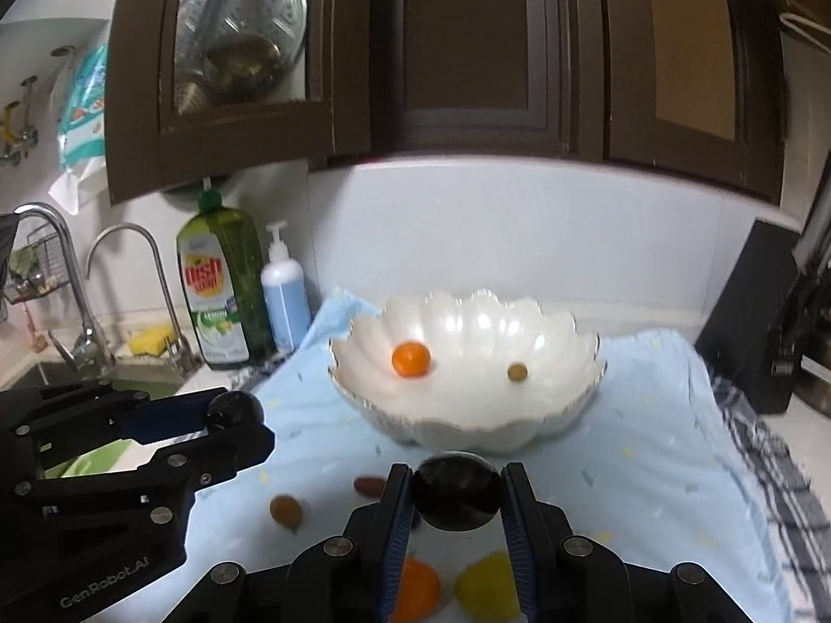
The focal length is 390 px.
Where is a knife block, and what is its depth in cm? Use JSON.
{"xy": [763, 315], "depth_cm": 33.9}
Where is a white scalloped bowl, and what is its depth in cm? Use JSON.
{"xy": [470, 415], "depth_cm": 38.9}
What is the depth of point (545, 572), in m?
0.073
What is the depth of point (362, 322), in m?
0.448
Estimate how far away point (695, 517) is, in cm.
26.3
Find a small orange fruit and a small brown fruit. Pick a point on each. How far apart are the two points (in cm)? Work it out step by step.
Small orange fruit: pixel (411, 359), depth: about 43.5 cm
Small brown fruit: pixel (517, 371), depth: about 43.1 cm
Difference across the image: about 12.1 cm
Depth difference = 43.5 - 43.1 = 0.4 cm
Distance = sqrt(difference across the image^2 + depth difference^2) = sqrt(12.1^2 + 0.4^2) = 12.1 cm
